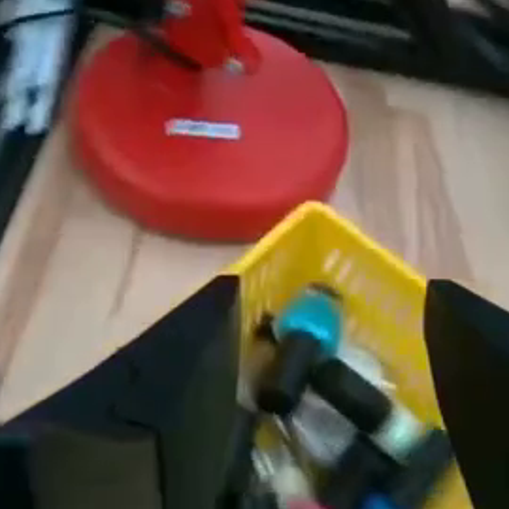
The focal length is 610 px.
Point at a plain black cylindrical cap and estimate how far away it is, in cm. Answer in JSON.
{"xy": [340, 385], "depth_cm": 21.5}
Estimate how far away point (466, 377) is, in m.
0.087
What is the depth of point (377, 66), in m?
0.403
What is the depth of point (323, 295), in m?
0.249
